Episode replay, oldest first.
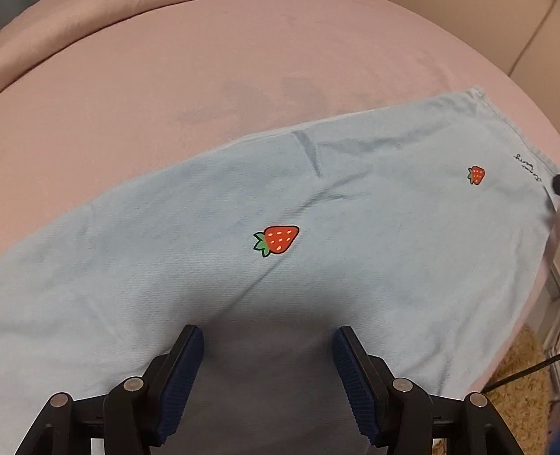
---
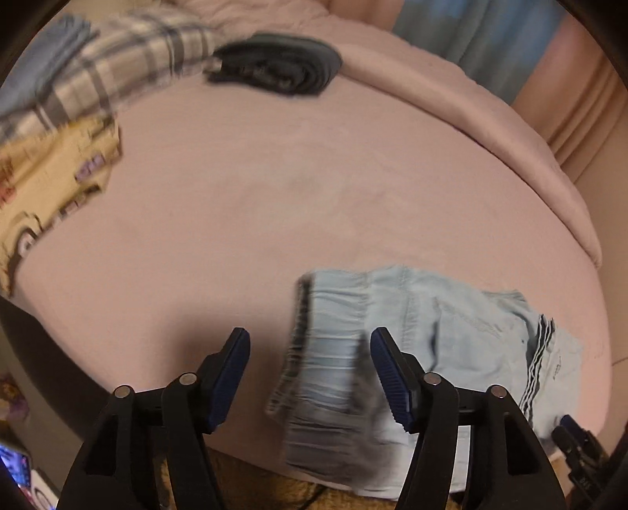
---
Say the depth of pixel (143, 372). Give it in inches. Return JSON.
{"answer_in": 4.5}
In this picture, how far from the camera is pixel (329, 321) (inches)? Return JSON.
{"answer_in": 5.4}
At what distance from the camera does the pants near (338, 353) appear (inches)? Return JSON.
{"answer_in": 5.0}
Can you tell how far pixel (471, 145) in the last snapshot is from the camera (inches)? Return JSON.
{"answer_in": 15.9}
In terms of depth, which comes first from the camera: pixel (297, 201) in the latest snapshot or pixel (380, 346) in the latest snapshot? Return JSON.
{"answer": "pixel (380, 346) in the latest snapshot"}
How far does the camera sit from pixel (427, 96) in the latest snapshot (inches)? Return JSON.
{"answer_in": 15.0}
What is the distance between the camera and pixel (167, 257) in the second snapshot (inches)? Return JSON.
{"answer_in": 6.0}
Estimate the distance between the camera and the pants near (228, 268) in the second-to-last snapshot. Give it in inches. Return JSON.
{"answer_in": 4.4}
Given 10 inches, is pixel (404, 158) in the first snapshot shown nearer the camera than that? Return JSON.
{"answer": true}
